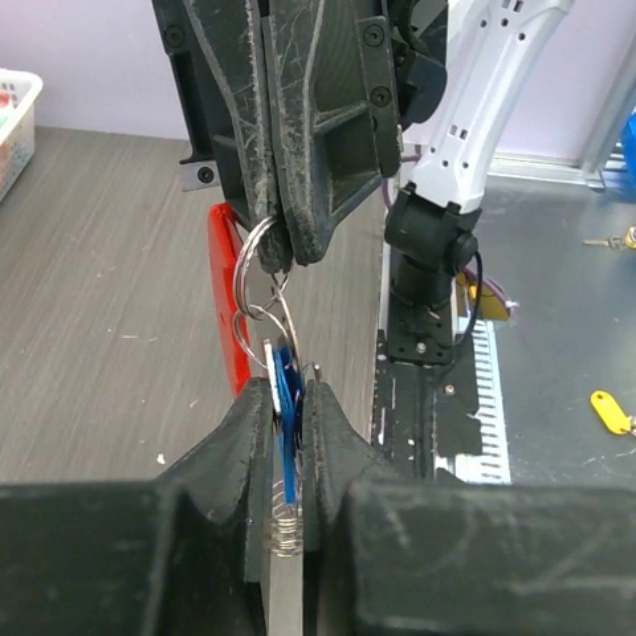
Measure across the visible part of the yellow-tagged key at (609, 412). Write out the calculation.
Physical size ≈ 4.7 cm
Opposite edges: (595, 393), (626, 434)
Size in the image = sqrt((626 - 595)^2 + (434 - 393)^2) = 51 px
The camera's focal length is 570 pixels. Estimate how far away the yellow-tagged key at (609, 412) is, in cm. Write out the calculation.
Distance from the camera = focal length * physical size / size in the image = 570 * 4.7 / 51 = 52.5 cm
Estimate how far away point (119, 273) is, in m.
0.678
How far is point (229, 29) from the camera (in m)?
0.146
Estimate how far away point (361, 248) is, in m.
0.717
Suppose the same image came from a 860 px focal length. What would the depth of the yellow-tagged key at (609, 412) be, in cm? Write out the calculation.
Distance from the camera = focal length * physical size / size in the image = 860 * 4.7 / 51 = 79.3 cm
